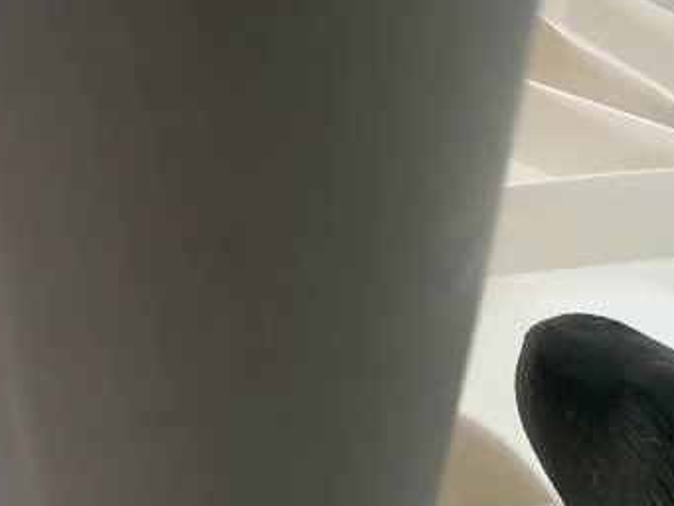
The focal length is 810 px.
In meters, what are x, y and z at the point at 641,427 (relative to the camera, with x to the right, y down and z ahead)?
(0.026, 0.015, 0.074)

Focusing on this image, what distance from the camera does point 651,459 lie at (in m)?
0.073

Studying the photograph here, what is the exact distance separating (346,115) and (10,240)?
2.5 centimetres

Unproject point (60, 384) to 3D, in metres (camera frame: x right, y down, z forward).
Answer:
(-0.017, 0.008, 0.048)

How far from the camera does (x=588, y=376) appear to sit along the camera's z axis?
0.270ft

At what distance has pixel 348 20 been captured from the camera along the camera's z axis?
0.182 ft

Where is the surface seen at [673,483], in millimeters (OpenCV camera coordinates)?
(27, 19, 70)

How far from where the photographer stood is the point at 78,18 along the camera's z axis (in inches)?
1.61

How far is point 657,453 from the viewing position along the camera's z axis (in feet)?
0.237

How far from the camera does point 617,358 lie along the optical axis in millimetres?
82

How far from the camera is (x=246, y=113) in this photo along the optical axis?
0.047 metres

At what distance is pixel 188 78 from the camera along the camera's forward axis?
0.044m

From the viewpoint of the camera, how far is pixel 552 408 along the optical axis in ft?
0.286
